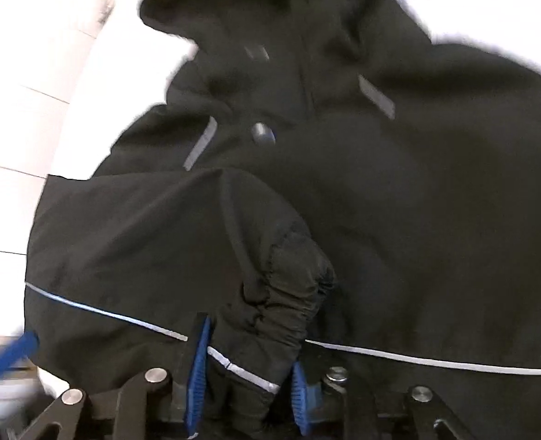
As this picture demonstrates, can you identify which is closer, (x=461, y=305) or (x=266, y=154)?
(x=461, y=305)

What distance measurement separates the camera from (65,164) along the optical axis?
0.420 meters

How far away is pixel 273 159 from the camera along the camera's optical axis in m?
0.166

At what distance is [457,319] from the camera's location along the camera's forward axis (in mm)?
110

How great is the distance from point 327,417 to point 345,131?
144mm

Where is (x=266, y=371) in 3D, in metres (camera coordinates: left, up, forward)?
(0.000, -0.053, 0.089)

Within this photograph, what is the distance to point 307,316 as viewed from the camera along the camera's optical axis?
9.7 cm

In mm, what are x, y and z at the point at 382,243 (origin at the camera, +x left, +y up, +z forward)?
(-58, -11, 137)

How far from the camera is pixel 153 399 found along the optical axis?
0.063m

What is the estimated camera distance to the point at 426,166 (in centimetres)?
13.7

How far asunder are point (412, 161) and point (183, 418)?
0.156 meters

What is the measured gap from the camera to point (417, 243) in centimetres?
13.0

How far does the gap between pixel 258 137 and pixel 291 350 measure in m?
0.130

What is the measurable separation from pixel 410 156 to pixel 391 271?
0.064 metres

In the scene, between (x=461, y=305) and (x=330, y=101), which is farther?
(x=330, y=101)

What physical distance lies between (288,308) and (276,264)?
0.68 inches

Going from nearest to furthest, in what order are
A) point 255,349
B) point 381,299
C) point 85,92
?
point 255,349
point 381,299
point 85,92

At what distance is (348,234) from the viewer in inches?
5.68

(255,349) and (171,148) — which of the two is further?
(171,148)

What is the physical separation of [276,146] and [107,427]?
0.163 metres

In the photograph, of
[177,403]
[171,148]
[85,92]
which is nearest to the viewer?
[177,403]

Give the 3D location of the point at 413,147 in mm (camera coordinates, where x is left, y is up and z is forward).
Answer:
(-83, 43, 142)

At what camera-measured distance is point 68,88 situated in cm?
98.7
